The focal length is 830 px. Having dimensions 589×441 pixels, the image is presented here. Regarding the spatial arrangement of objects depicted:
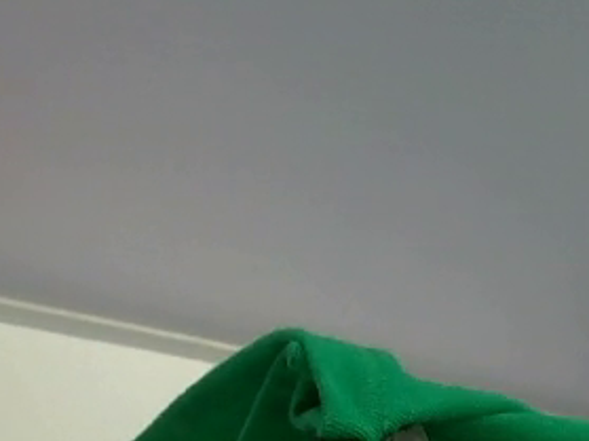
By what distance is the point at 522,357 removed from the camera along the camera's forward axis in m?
1.04

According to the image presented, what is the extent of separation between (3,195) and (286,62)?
298 mm

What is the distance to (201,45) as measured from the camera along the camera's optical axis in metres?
0.75

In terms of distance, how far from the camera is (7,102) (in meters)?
0.77

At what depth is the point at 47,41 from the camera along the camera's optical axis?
742 mm

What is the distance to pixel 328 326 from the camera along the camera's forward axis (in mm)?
973

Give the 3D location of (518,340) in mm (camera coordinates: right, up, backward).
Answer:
(285, -152, -1019)

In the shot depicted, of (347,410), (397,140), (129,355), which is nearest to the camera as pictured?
(347,410)

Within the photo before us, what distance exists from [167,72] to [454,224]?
1.107ft

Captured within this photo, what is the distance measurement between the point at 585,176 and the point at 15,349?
611mm

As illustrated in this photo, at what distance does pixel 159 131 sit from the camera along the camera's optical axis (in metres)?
0.80

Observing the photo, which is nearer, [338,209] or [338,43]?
[338,43]

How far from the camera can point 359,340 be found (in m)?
0.99

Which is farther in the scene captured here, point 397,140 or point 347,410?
point 397,140

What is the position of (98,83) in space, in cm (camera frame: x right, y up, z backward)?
(-16.7, 11.6, -76.8)

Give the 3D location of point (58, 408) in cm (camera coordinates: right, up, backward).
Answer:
(-22.3, -18.1, -80.8)

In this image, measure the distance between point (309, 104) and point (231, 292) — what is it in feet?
0.81

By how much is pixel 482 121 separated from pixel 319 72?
0.17 m

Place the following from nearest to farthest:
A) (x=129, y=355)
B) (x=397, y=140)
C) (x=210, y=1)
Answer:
(x=210, y=1), (x=397, y=140), (x=129, y=355)

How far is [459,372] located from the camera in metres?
1.05

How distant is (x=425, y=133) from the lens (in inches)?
32.31

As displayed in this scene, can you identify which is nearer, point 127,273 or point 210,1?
point 210,1

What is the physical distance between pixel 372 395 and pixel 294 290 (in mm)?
800
